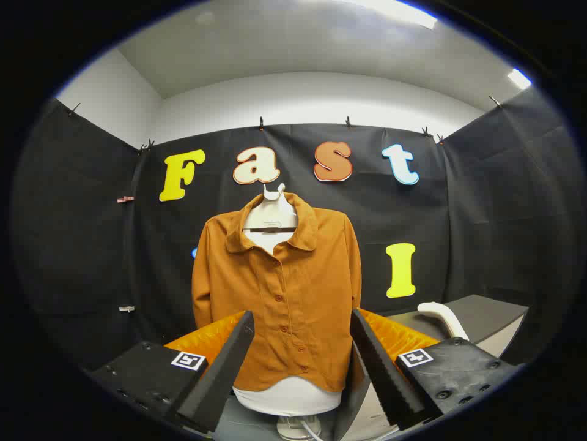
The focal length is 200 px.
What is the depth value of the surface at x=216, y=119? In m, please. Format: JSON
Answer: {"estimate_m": 1.132}
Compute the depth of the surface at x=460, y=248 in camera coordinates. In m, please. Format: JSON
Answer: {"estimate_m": 0.863}
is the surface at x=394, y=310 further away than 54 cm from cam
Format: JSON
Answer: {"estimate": true}
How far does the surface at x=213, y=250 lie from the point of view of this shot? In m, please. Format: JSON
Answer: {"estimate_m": 0.461}
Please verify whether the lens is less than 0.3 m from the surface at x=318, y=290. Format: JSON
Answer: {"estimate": false}
